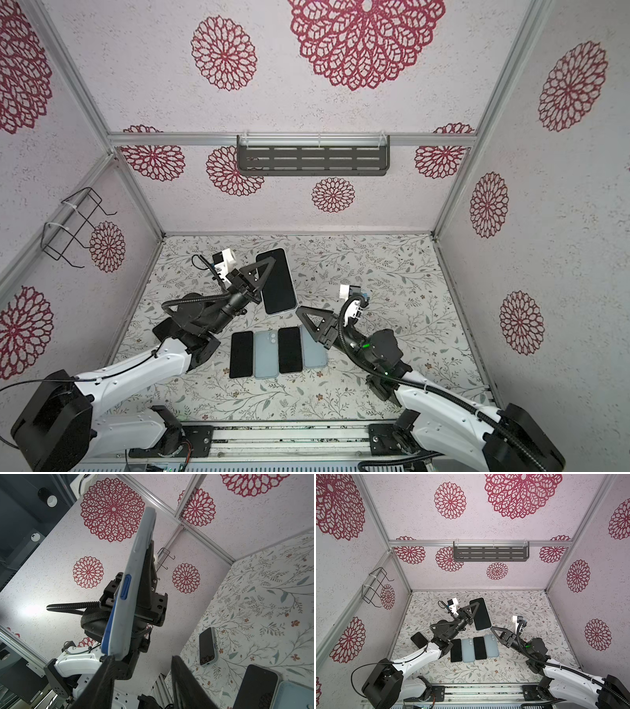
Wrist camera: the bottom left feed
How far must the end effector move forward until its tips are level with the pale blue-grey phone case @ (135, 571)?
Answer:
Close to 0.05 meters.
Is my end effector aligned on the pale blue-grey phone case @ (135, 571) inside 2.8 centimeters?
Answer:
no
